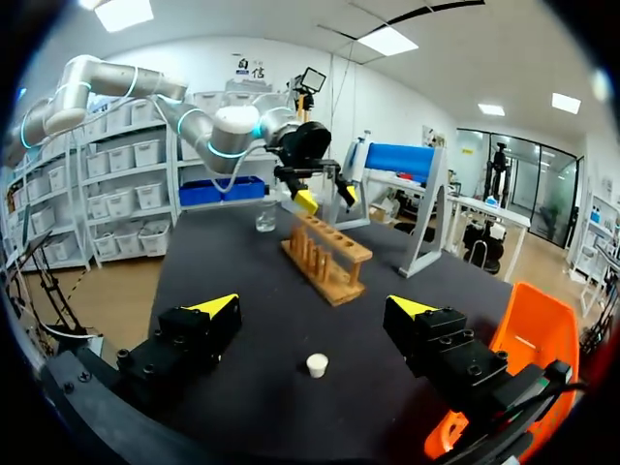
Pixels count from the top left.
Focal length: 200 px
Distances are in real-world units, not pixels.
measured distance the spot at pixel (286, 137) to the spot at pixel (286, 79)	2.50 meters
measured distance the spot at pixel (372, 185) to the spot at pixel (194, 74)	3.13 meters
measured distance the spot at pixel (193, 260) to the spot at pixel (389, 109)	3.83 meters
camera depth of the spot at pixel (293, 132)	0.38 meters
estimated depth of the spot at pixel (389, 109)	3.08 meters
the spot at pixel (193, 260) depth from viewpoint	0.41 meters
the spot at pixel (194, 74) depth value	1.58 meters
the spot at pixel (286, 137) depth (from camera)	0.37 meters
